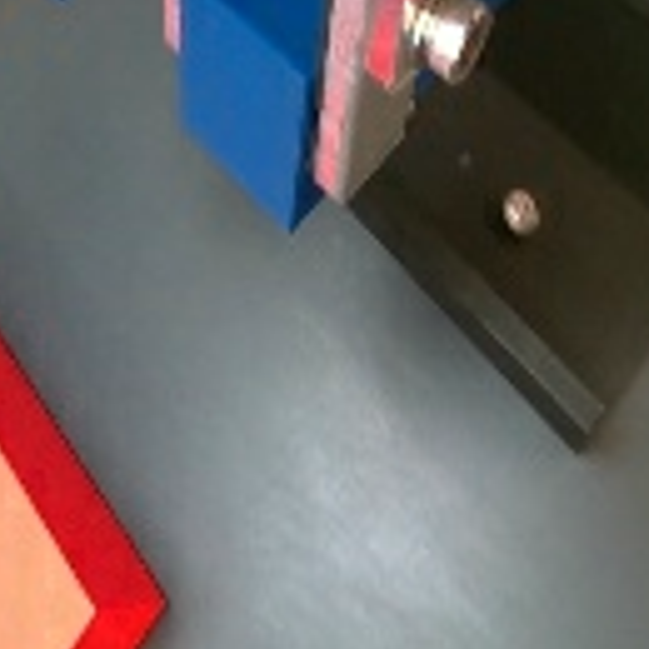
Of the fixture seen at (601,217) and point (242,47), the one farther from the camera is the fixture seen at (601,217).
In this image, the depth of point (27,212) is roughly 0.314 m.
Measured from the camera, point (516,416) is 0.258 m away.
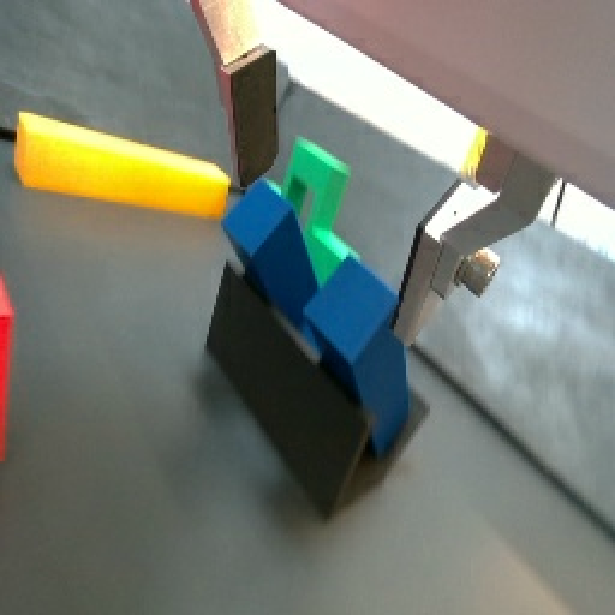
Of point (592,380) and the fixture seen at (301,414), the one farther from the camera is point (592,380).
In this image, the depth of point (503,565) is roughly 0.218 m.
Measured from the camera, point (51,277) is 0.236 m away.
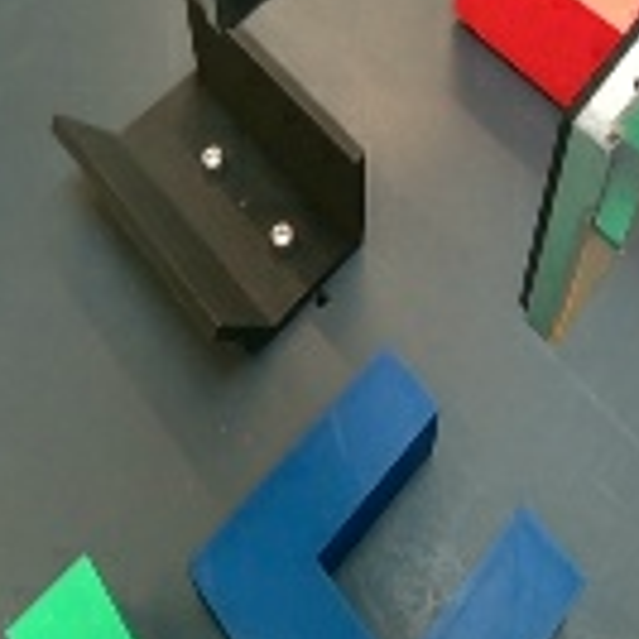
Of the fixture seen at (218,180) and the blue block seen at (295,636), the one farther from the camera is the fixture.
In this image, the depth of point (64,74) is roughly 0.408 m.
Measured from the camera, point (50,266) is 0.357 m away.
